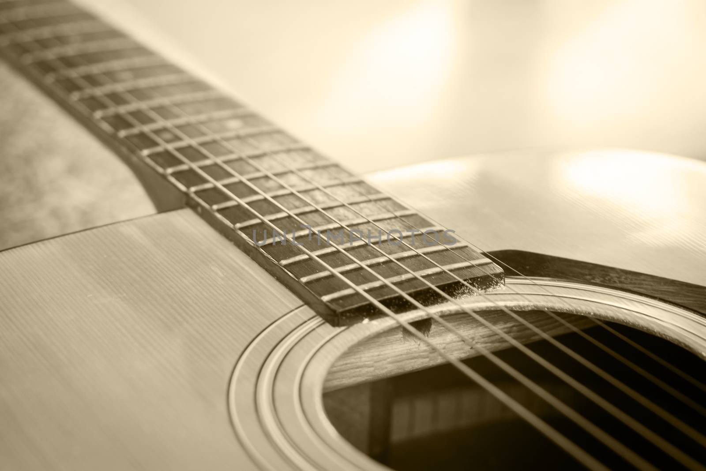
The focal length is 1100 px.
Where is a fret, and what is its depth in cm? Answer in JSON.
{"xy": [395, 281], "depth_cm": 33.4}
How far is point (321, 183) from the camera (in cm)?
38.9
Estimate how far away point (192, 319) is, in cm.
31.7
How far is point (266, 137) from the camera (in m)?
0.419
